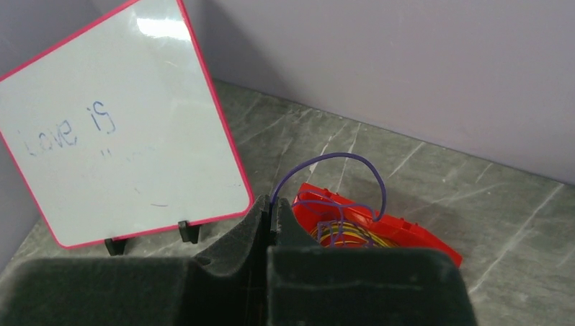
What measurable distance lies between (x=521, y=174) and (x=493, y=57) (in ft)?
0.573

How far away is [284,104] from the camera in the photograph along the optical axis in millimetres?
526

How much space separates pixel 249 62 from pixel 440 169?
0.314 m

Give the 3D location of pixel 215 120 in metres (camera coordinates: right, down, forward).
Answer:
(-0.091, -0.053, 0.392)

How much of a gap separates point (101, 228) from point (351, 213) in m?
0.414

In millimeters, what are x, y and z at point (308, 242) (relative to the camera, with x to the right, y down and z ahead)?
(6, 22, 86)

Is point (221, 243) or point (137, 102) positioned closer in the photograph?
point (221, 243)

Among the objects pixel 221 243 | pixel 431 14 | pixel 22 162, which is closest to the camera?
pixel 221 243

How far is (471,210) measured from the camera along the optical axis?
36.1 cm

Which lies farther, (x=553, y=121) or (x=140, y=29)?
(x=140, y=29)

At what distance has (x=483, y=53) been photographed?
0.840 ft

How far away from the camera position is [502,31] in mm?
232

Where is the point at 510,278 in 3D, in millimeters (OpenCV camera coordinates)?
(233, 120, 323)

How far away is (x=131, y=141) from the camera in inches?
17.35

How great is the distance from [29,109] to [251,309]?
58.9 centimetres

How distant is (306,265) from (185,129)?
40.3 cm

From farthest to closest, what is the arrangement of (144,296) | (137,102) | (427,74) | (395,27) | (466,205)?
(137,102) > (466,205) > (427,74) > (395,27) > (144,296)

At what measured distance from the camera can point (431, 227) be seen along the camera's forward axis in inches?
14.54

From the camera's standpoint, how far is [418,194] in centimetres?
39.0

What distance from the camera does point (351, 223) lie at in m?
0.379

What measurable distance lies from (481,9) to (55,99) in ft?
1.775

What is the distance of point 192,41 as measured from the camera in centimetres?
37.0

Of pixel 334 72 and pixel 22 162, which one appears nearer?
pixel 334 72
